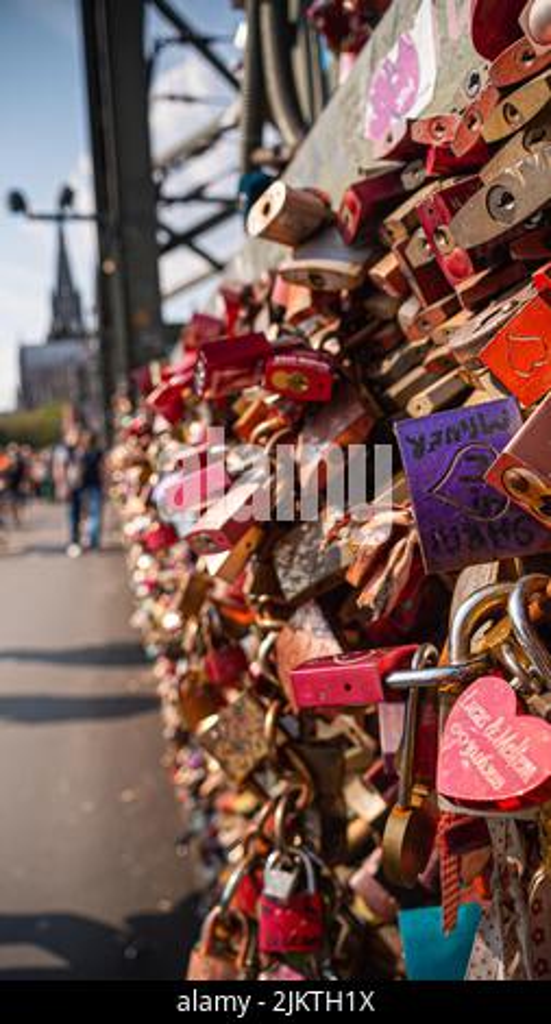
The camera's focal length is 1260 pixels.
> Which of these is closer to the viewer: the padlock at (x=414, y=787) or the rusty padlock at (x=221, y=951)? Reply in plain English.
Of the padlock at (x=414, y=787) and the rusty padlock at (x=221, y=951), the camera is closer to the padlock.
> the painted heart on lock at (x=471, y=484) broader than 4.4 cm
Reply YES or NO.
NO.
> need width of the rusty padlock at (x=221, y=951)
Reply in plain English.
The estimated width of the rusty padlock at (x=221, y=951) is 3.4 cm.
